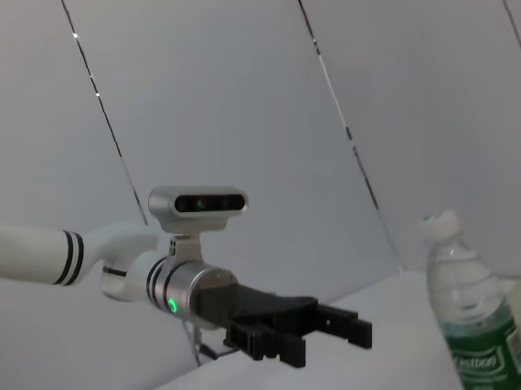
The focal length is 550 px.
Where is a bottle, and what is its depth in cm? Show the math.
Pixel: (469, 303)
Edge pixels: (436, 318), (503, 291)
Size in pixels = √((503 - 436)² + (318 - 291)²) = 72 px
Physical size ≈ 5.8 cm
Depth = focal length · physical size / size in pixels = 550 · 5.8 / 72 = 44.3 cm
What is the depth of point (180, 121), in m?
0.95
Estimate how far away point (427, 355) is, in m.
0.63
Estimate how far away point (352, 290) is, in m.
0.98
